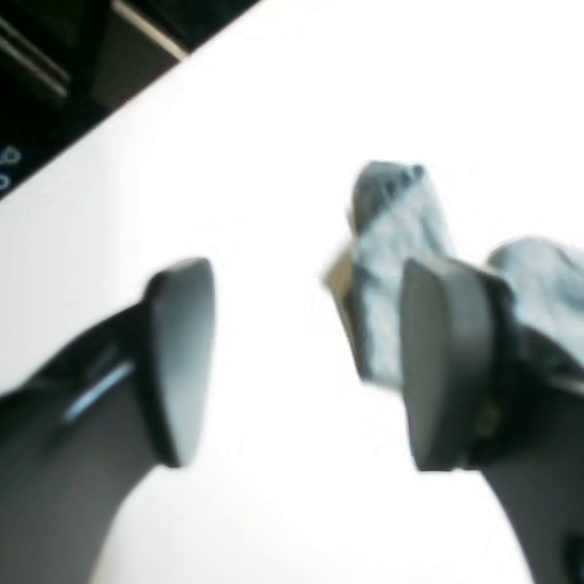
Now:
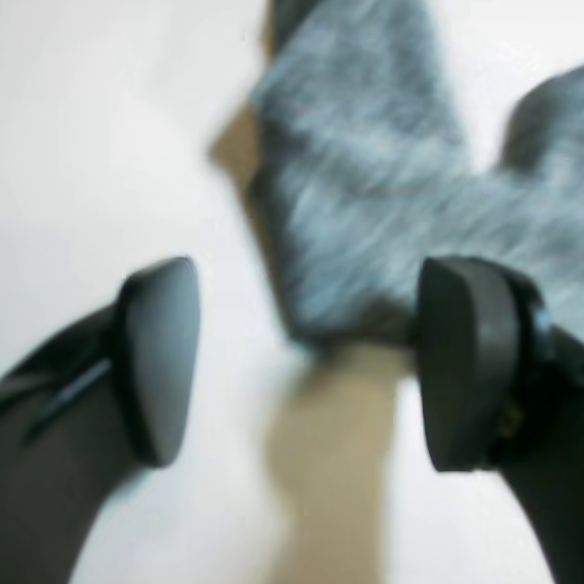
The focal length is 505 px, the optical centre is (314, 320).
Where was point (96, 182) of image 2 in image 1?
[267, 296]
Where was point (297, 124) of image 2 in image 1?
[371, 270]
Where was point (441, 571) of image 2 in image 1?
[447, 509]
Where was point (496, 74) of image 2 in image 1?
[477, 238]
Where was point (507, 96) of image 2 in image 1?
[482, 254]
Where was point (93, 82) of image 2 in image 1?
[264, 244]
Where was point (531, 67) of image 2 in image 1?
[497, 233]
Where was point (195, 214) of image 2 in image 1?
[316, 313]
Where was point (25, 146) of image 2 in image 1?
[232, 277]
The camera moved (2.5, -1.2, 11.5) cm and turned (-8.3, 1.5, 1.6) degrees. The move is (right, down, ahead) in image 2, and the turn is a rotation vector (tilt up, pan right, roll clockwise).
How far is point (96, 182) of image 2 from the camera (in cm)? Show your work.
Same point in image 1: (267, 296)
Lens distortion: small
Without the rotation = (267, 296) rotated by (8.3, -1.5, -1.6) degrees = (251, 223)
Disparity in x = 251 − 96 = 155 px
Pixels from centre = 251 − 314 = -63 px
Depth = (focal length × move right − pixels from centre × move ahead) / disparity = (505 × 2.5 − (-63) × 11.5) / 155 = (1262.5 − (-724.5)) / 155 = 1987 / 155 = 12.8 cm
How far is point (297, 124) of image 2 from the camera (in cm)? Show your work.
Same point in image 1: (371, 270)
Lens distortion: small
Without the rotation = (371, 270) rotated by (8.3, -1.5, -1.6) degrees = (356, 193)
Disparity in y = 193 − 124 = 69 px
Pixels from centre = 193 − 320 = -127 px
Depth = (focal length × move down − pixels from centre × move ahead) / disparity = (505 × (-1.2) − (-127) × 11.5) / 69 = (-606 − (-1460.5)) / 69 = 854.5 / 69 = 12.4 cm
